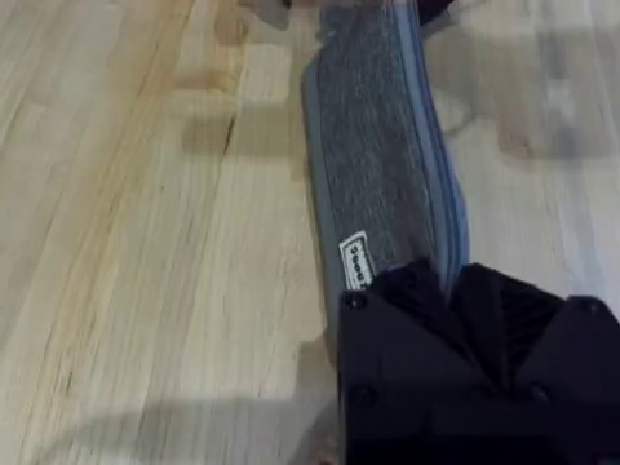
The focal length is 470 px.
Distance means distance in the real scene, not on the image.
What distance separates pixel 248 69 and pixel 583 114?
25.4 cm

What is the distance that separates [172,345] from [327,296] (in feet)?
0.296

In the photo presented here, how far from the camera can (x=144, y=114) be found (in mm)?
322

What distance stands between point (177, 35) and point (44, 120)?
111mm

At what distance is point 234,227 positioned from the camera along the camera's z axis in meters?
0.292

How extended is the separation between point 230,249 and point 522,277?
183mm

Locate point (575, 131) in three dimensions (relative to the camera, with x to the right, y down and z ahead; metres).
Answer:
(0.198, -0.076, 0.343)

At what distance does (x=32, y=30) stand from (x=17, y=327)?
0.218 m

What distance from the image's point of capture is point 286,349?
0.864 feet

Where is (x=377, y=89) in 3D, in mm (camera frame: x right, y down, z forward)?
(33, -69, 227)

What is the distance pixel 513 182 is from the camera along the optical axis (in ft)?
1.051

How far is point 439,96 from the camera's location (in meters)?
0.349

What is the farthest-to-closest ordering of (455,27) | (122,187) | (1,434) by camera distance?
(455,27)
(122,187)
(1,434)

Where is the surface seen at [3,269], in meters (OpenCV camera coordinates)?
(-0.173, 0.021, 0.273)

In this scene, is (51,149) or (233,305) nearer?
(233,305)

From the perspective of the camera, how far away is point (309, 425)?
0.813 ft

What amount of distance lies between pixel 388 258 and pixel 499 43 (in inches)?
10.02

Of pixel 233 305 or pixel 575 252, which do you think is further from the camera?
pixel 575 252

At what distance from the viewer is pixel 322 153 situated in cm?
27.6

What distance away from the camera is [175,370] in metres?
0.255

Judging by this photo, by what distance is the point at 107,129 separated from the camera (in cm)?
31.6

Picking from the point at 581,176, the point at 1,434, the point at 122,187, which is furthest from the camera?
the point at 581,176

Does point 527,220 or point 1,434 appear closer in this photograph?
point 1,434
